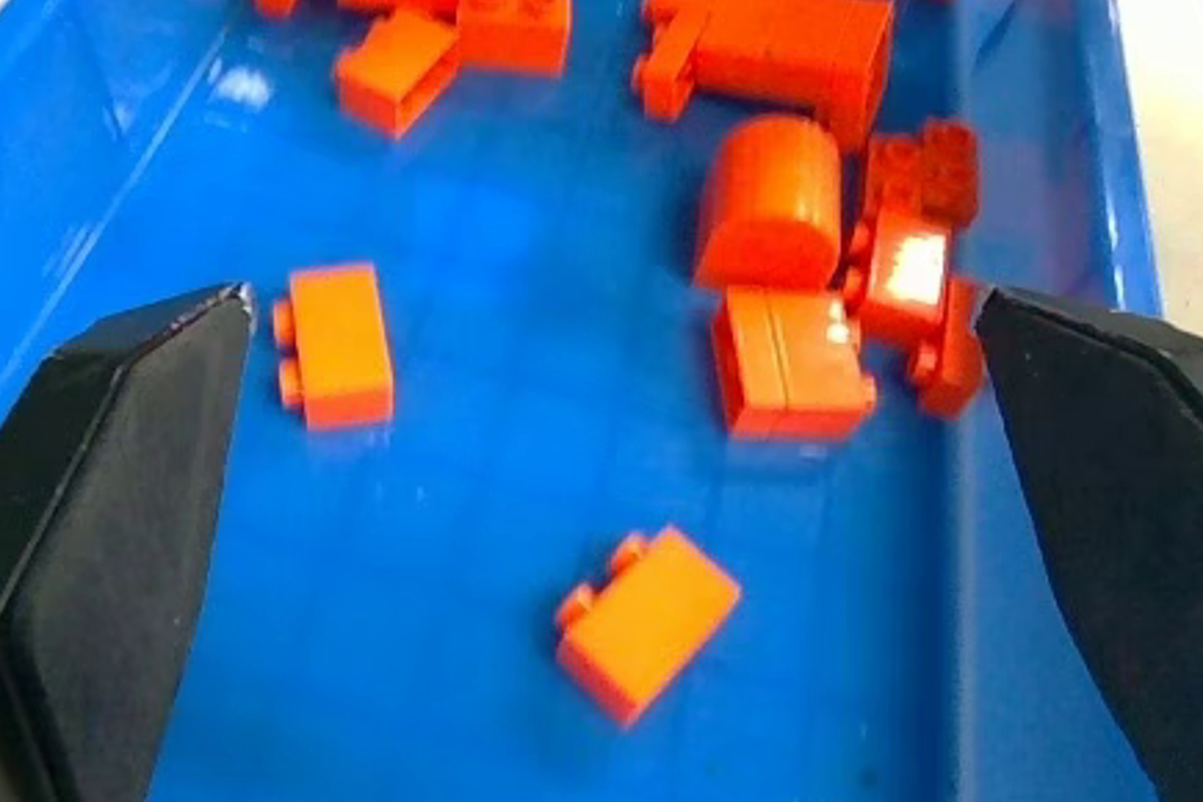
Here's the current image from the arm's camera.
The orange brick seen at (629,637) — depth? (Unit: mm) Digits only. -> 192
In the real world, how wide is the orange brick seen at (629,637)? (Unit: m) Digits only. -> 0.019
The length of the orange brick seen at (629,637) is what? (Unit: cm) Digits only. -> 3.2
